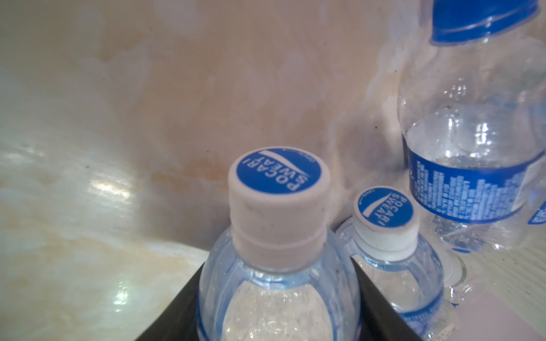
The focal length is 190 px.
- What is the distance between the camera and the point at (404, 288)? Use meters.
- 0.094 meters
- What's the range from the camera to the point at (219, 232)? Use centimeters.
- 10.1 centimeters
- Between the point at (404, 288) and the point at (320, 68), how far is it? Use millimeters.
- 107 millimeters
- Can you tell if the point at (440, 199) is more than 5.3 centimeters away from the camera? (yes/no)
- Yes
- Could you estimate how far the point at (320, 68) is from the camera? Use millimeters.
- 84 millimeters
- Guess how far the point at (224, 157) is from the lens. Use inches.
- 3.3 inches
